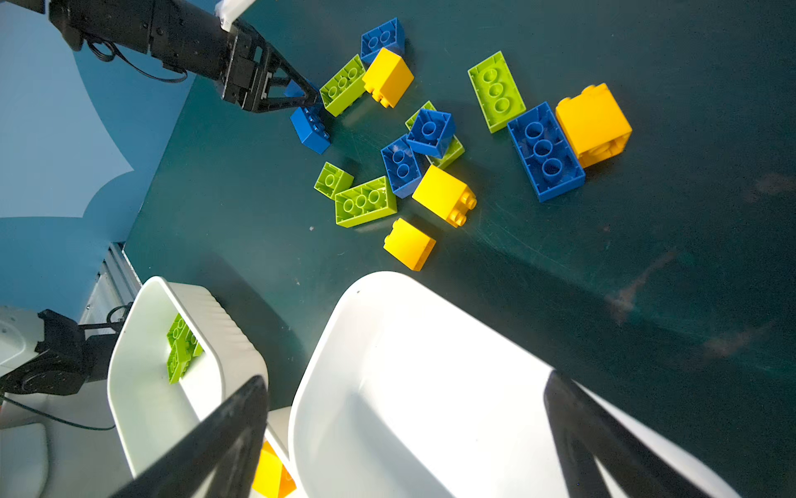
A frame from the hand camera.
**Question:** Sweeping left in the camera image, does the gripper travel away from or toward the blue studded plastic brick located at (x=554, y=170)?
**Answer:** Away from

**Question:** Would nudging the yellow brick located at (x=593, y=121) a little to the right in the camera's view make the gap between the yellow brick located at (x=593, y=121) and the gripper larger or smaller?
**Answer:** Larger

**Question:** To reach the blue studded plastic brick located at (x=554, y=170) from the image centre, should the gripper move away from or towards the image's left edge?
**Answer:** Away from

